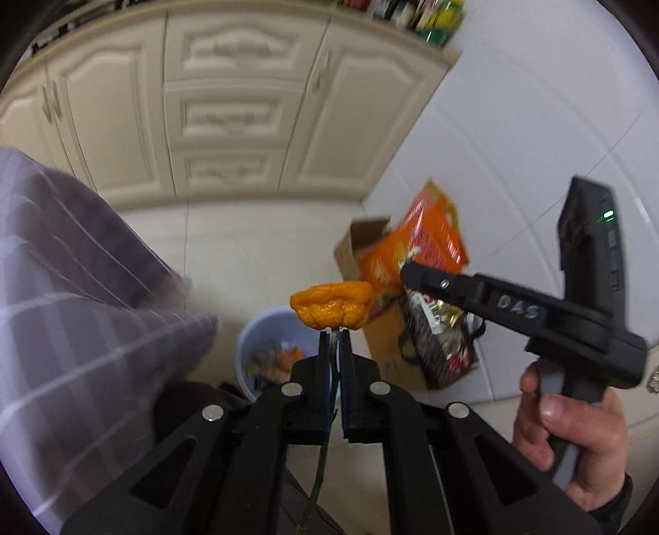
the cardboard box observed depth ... 28.8 inches.
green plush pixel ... Can't see any green plush.
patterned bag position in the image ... <441, 338>
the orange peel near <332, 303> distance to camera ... 4.4 inches.
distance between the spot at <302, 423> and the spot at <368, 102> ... 33.2 inches.
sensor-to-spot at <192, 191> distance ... 31.9 inches.
